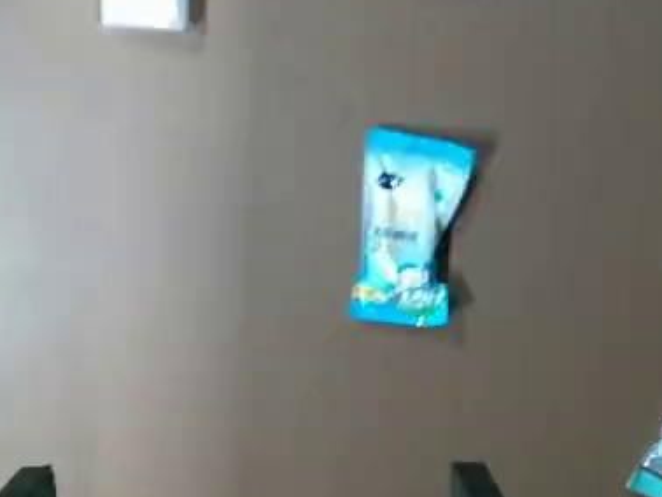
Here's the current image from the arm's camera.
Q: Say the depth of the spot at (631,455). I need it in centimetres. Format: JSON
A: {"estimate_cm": 65.6}
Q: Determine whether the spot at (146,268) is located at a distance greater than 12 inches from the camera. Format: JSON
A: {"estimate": true}
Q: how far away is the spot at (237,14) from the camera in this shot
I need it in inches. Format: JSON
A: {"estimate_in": 23.1}
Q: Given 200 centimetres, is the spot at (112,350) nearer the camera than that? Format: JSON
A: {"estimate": true}
